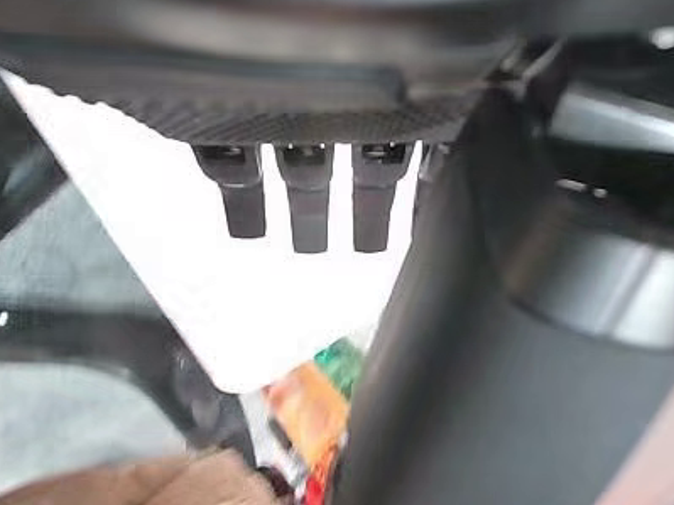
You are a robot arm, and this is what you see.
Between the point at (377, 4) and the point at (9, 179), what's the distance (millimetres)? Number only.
280
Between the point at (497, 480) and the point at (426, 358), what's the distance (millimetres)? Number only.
17
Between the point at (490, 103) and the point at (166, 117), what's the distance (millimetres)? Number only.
45
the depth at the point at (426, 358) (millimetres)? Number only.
56
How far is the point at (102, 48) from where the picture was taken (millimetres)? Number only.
54
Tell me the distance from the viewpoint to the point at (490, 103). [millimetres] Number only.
57
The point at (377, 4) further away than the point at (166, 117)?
no
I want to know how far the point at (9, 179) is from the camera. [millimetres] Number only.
269
